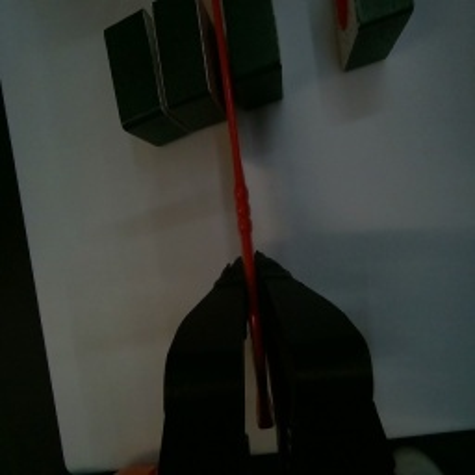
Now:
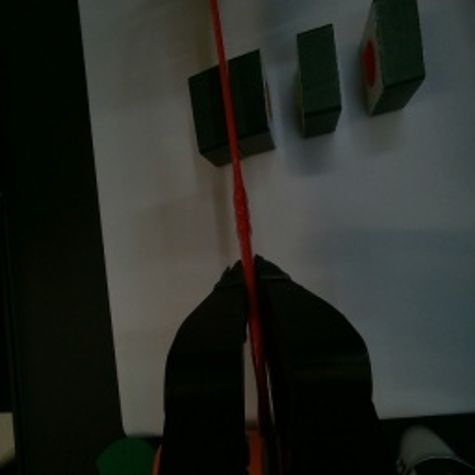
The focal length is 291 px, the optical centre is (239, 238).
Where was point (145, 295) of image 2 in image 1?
[81, 309]
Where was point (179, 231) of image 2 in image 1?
[116, 229]
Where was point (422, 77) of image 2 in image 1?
[409, 8]
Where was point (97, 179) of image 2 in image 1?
[14, 169]
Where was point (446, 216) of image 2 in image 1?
[439, 194]
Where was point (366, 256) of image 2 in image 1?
[342, 250]
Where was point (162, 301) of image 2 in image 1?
[101, 315]
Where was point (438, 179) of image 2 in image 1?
[430, 147]
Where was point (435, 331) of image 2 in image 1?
[426, 336]
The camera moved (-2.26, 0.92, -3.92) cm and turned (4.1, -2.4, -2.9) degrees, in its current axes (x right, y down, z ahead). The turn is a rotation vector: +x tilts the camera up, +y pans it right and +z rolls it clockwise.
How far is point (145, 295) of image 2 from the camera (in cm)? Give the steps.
Same point in image 1: (81, 309)
Lens distortion: small, but non-square pixels can throw off triangulation
Depth by eye ≈ 22.6 cm
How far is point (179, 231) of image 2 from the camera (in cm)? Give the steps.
Same point in image 1: (116, 229)
Lens distortion: small
Corrected for the turn = (116, 229) rotated by (-4.1, 2.4, 2.9) degrees = (130, 244)
Parallax in x = 130 - 179 = -49 px
Pixels from centre = 130 - 239 = -109 px
Depth = (focal length * move right - pixels from centre * move ahead) / parallax = (291 * (-2.26) - (-109) * (-3.92)) / (-49) = (-657.66 - 427.28) / (-49) = -1084.94 / (-49) = 22.1 cm
